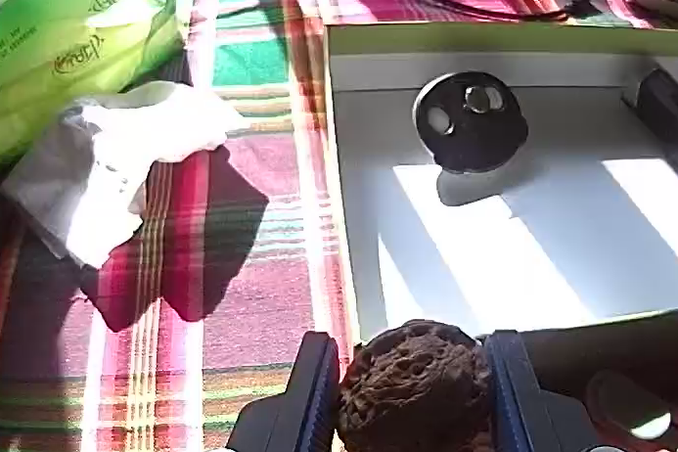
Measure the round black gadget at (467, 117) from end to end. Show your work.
Physical size ~ 4.2 cm
Edges: (447, 74), (492, 171)
Size in the image = sqrt((492 - 447)**2 + (171 - 74)**2) = 107 px
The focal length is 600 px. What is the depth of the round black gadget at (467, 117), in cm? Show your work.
Depth = focal length * physical size / size in the image = 600 * 4.2 / 107 = 23.6 cm
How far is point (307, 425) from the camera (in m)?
0.089
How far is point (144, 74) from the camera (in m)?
0.257
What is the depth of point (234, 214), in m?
0.212
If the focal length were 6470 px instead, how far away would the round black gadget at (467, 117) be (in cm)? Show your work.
Depth = focal length * physical size / size in the image = 6470 * 4.2 / 107 = 254.0 cm
